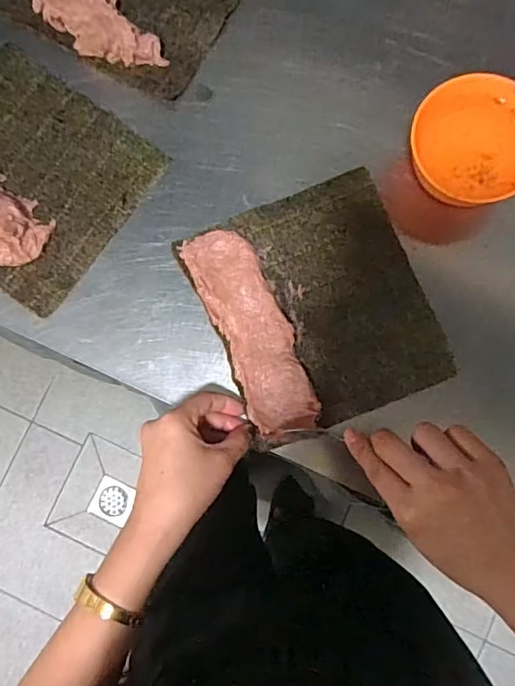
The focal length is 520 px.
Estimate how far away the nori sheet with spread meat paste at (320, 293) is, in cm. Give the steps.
Edge pixels: (278, 200), (376, 409)
Real size ~ 19.9 cm
Size in pixels = sqrt((376 - 278)**2 + (409 - 200)**2) = 231 px
Depth = focal length * real size / size in pixels = 520 * 19.9 / 231 = 44.8 cm
